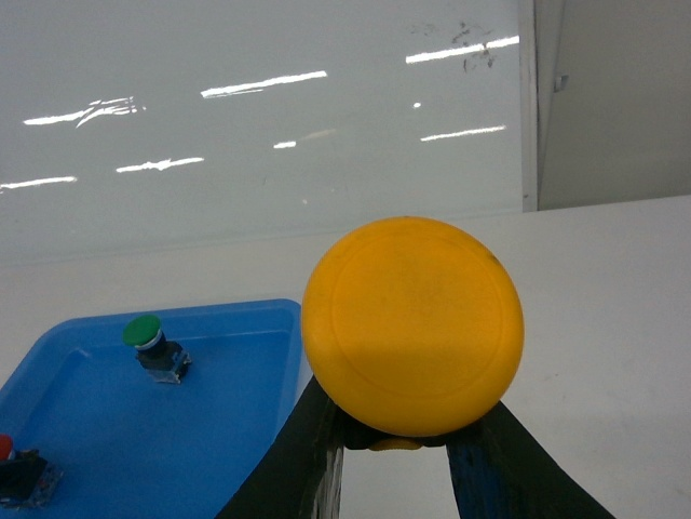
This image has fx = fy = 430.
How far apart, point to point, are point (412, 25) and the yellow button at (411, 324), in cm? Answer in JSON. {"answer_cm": 57.1}
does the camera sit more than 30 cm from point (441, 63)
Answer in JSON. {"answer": true}
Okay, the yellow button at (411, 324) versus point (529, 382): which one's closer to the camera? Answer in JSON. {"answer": "yellow button at (411, 324)"}
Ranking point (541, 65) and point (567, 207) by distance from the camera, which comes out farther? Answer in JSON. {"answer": "point (567, 207)"}
